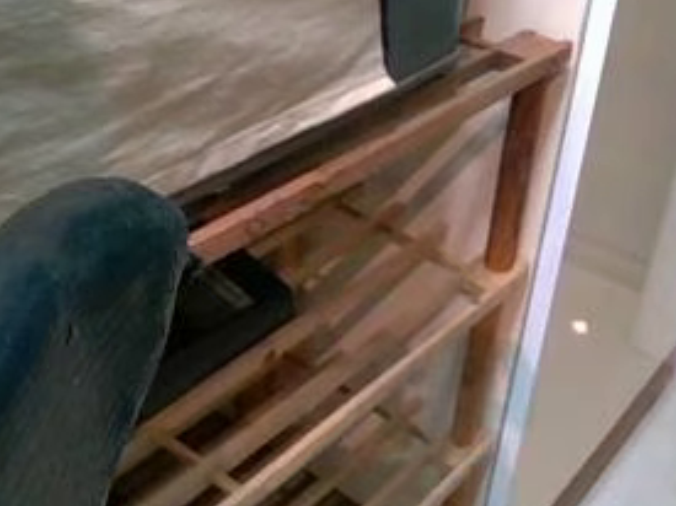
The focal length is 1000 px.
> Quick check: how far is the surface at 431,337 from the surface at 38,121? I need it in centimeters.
40.4
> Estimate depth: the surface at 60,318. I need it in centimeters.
7.4
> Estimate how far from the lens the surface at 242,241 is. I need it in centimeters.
44.4
